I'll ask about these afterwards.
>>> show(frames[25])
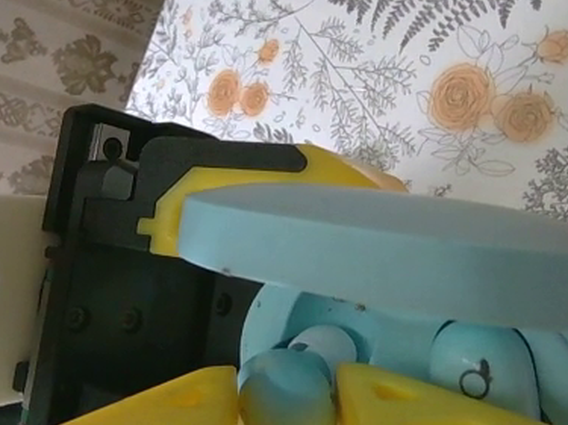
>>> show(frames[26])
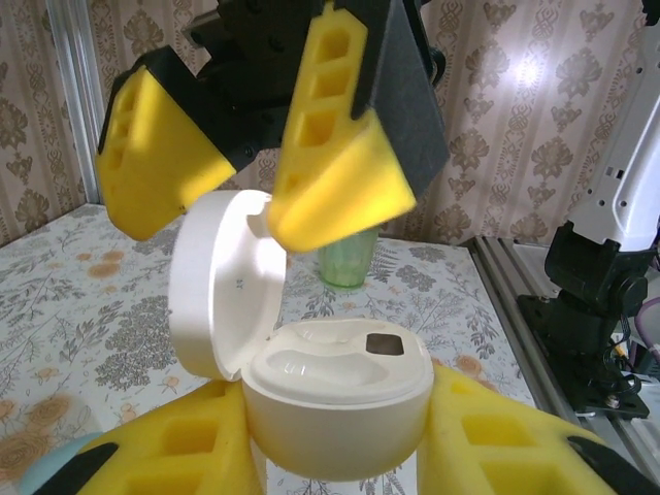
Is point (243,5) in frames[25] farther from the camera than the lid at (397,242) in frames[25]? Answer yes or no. Yes.
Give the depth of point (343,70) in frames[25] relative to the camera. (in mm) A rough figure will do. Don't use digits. Four hundred one millimetres.
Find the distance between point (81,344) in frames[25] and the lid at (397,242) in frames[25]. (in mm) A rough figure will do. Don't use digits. Ninety-three millimetres.
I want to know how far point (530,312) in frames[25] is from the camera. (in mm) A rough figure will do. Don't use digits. Seventy millimetres.
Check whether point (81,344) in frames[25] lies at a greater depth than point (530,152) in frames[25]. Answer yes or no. No.
